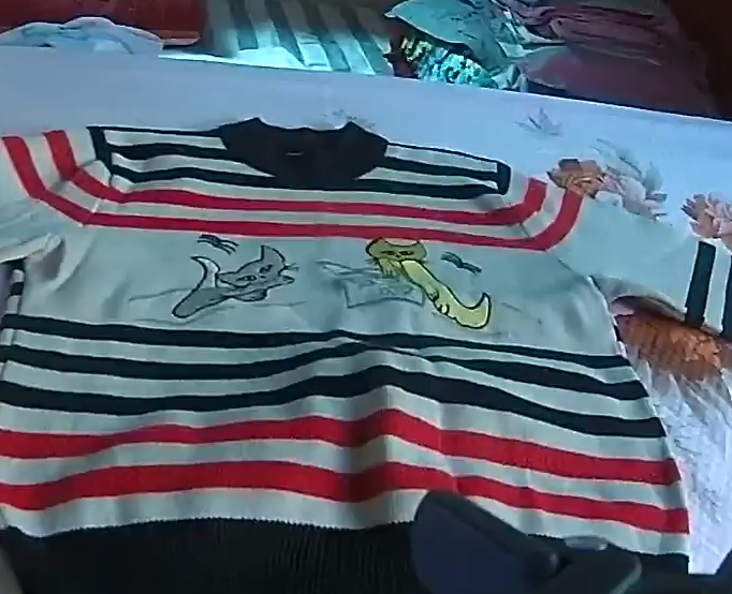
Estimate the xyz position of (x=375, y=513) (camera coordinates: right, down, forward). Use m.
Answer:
(0.008, 0.111, 0.406)

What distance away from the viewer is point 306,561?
379 millimetres

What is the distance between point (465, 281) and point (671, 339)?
0.179 m

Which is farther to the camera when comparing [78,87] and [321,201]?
[78,87]

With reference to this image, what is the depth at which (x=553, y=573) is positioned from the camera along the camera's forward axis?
101 mm

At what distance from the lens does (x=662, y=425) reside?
20.67 inches

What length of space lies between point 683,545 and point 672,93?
1.174m

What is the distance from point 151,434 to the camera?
415mm

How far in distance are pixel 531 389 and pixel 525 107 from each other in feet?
1.708

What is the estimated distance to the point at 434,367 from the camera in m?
0.489

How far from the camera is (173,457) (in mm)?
405

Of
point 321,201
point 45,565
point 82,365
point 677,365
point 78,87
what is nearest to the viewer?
point 45,565

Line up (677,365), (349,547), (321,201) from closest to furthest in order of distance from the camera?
(349,547) → (677,365) → (321,201)

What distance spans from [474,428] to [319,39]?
5.179 feet

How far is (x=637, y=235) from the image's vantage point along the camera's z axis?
73.4 cm

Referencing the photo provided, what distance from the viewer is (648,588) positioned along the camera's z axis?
9.3cm

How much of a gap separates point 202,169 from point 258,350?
227 mm

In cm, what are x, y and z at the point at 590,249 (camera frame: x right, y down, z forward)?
(20.3, -4.2, 69.2)

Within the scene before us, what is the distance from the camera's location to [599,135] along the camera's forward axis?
913 millimetres

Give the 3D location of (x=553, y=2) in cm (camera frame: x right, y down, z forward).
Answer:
(38.4, -55.3, 143.9)

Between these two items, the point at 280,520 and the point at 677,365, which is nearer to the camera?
the point at 280,520

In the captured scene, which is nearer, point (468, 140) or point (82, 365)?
point (82, 365)

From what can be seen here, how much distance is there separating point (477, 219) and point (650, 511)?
0.316m
